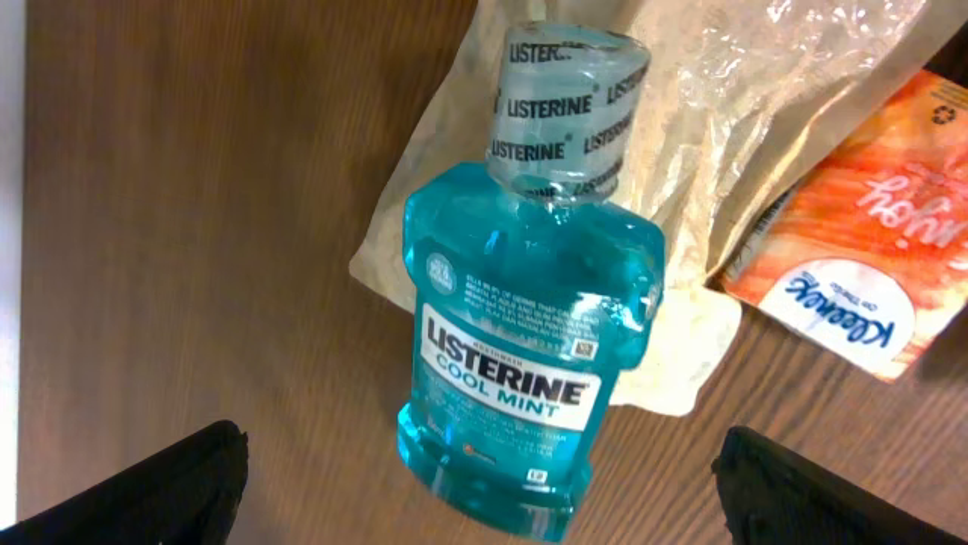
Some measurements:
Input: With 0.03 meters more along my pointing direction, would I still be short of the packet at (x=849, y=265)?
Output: Yes.
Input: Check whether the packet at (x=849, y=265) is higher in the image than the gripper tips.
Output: Yes.
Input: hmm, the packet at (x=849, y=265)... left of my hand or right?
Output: right
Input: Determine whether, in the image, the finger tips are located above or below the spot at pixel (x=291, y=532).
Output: Above.
